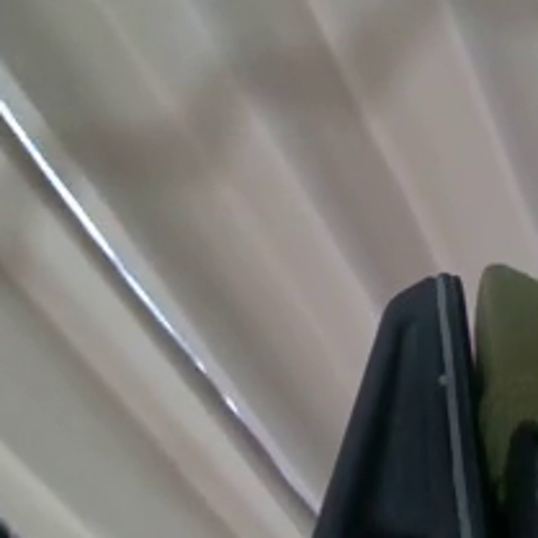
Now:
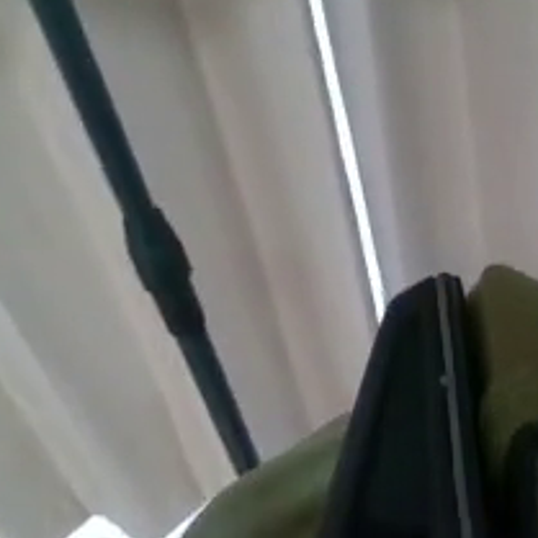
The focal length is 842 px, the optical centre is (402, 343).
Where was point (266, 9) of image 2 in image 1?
[47, 242]
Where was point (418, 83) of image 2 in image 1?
[194, 263]
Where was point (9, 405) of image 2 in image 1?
out of view
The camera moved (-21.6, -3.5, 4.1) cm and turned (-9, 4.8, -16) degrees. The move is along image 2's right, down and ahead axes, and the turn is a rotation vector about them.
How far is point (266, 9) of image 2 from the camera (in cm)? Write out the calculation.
In image 1: (47, 242)
Lens distortion: small
With the camera's turn undone = (47, 242) rotated by (9, -4.8, 16) degrees = (9, -15)
Disparity in x = 9 - 266 = -257 px
Pixels from centre = 9 - 402 = -393 px
Depth = (focal length × move right - pixels from centre × move ahead) / disparity = (842 × (-21.6) - (-393) × 4.1) / (-257) = (-18187.2 - (-1611.3)) / (-257) = -16575.9 / (-257) = 64.5 cm
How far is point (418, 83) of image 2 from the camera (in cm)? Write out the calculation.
In image 1: (194, 263)
Lens distortion: small
With the camera's turn undone = (194, 263) rotated by (9, -4.8, 16) degrees = (161, 56)
Disparity in x = 161 - 418 = -257 px
Pixels from centre = 161 - 402 = -241 px
Depth = (focal length × move right - pixels from centre × move ahead) / disparity = (842 × (-21.6) - (-241) × 4.1) / (-257) = (-18187.2 - (-988.1)) / (-257) = -17199.1 / (-257) = 66.9 cm
